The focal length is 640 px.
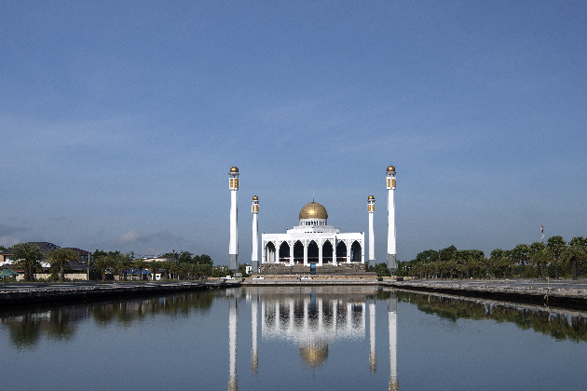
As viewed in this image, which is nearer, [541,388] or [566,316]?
[541,388]

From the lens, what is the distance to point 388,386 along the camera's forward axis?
45.7 ft

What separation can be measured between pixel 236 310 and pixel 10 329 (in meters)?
14.6

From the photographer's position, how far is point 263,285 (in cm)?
7513

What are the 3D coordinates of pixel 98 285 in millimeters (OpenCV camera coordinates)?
(-19006, 8791, 62537)

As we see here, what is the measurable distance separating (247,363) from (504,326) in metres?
13.5

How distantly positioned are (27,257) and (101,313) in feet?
124

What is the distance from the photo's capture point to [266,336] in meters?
23.4

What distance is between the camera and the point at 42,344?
2083cm

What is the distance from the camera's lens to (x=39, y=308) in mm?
36512

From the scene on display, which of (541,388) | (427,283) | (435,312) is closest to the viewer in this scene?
(541,388)

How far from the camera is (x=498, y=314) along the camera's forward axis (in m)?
32.2

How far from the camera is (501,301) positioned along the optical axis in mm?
43008

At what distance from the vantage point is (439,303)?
42029 mm

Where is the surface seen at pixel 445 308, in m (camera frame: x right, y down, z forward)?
(9.02, 6.71, 37.28)

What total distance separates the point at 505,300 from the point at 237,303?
18.5 meters

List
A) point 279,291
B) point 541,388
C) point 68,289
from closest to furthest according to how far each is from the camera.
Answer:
point 541,388
point 68,289
point 279,291

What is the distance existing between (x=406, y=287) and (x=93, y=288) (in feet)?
113

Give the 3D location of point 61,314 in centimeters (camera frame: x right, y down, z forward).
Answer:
(-1199, 615, 3316)

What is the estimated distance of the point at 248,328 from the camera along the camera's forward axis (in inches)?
1048

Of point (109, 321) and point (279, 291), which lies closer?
point (109, 321)

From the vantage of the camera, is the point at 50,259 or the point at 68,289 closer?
the point at 68,289

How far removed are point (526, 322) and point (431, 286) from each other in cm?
3589
